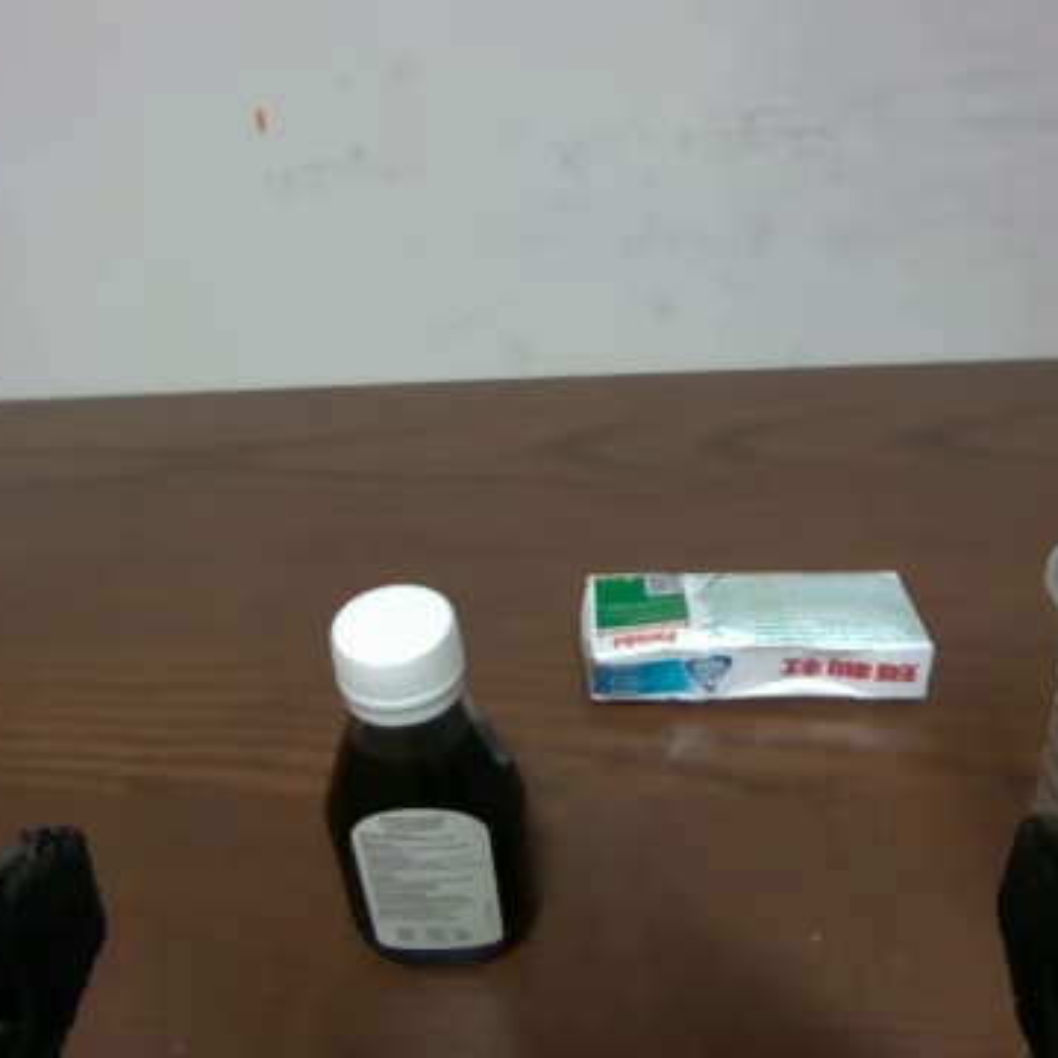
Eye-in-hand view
**The box at x=700, y=636, length end to end?
(1) 202 millimetres
(2) 119 millimetres**
2

**Does the bottle at x=424, y=803 measure wider than 100 millimetres across?
(1) Yes
(2) No**
2

**How far back from the lens is the bottle at x=424, y=803?
(1) 418 millimetres
(2) 233 millimetres**
2

**Could a parallel gripper set to 20 millimetres close around the box at x=700, y=636?
(1) Yes
(2) No**
2

**Please estimate how far the box at x=700, y=636 lies from the bottle at x=424, y=803.
(1) 70 millimetres
(2) 136 millimetres**
2

